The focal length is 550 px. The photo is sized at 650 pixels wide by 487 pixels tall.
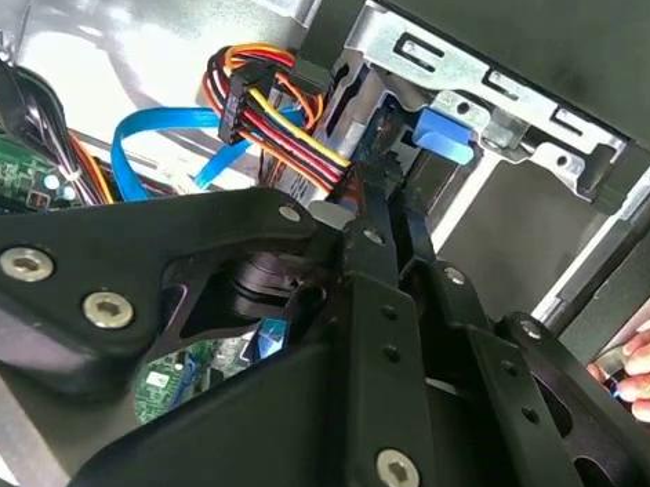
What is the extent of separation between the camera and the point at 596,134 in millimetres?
143

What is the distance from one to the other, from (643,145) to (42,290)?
0.143 meters

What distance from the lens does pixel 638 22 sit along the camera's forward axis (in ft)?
0.407

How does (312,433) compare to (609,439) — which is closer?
(312,433)

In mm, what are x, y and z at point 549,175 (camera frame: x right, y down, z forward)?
(92, -28, 220)

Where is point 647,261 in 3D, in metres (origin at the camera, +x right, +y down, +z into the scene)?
(0.097, 0.005, 0.160)

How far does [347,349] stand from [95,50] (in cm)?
26.0

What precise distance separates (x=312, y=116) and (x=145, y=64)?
0.128 metres

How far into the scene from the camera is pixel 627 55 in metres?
0.128

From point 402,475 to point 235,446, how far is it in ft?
0.067

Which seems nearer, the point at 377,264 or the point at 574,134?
the point at 377,264

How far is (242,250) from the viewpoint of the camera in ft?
0.337

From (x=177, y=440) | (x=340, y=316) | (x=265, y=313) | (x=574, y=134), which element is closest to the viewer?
(x=177, y=440)

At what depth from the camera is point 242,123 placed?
0.158m

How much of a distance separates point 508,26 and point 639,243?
0.079 metres

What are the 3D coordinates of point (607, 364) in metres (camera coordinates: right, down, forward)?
(0.225, 0.097, 0.427)

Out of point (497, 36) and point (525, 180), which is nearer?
point (497, 36)

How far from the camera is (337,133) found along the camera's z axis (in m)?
0.176

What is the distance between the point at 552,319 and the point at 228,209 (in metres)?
0.120

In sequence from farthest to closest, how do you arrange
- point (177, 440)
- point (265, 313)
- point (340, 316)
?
point (265, 313) → point (340, 316) → point (177, 440)

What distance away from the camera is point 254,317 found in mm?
114

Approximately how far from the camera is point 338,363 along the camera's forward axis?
3.26 inches

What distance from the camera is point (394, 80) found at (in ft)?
0.510
